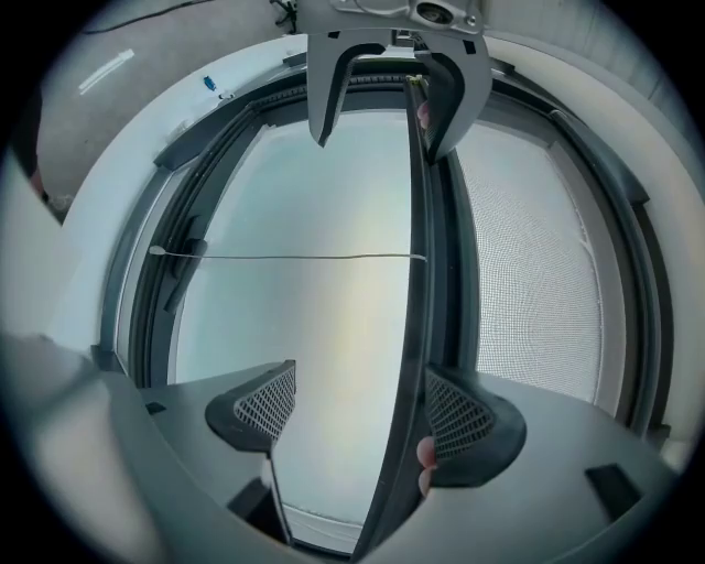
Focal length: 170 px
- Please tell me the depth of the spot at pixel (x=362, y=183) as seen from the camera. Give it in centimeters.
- Close to 22.4 centimeters.
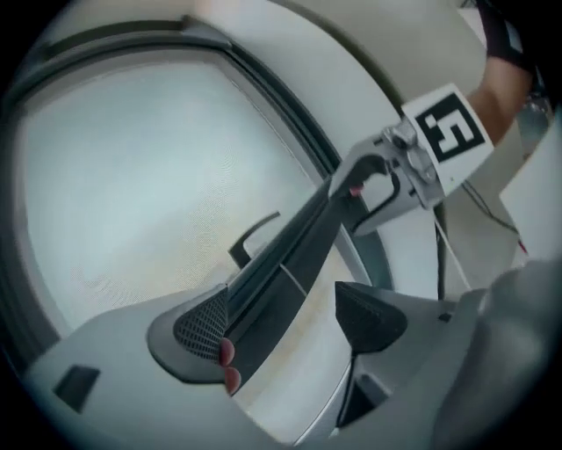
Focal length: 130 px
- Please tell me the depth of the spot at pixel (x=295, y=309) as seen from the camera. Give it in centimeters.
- Close to 21.8 centimeters.
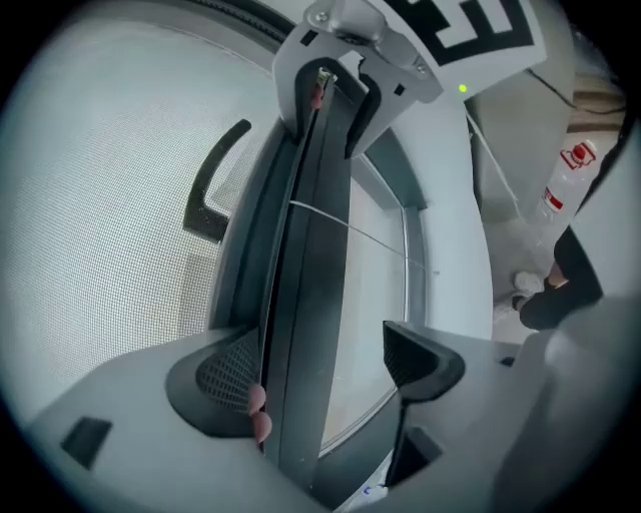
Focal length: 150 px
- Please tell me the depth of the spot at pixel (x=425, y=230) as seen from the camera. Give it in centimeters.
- Close to 67.8 centimeters.
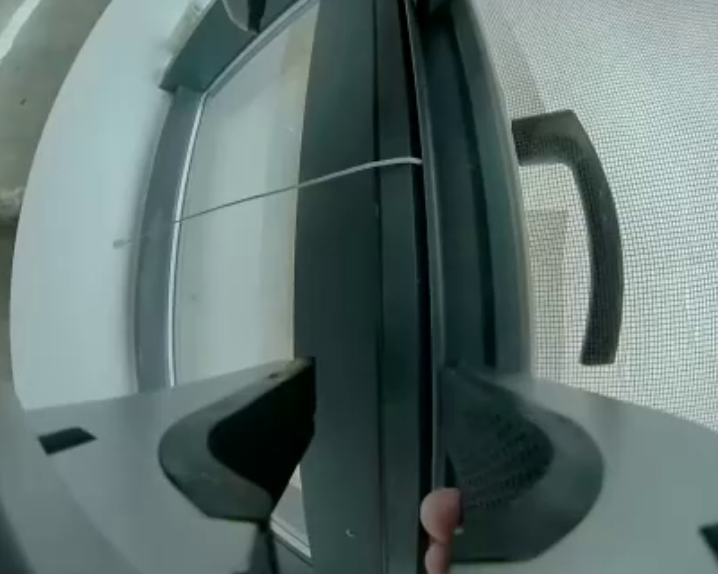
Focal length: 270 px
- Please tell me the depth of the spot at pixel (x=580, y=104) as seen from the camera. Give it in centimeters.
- Close to 11.5 centimeters.
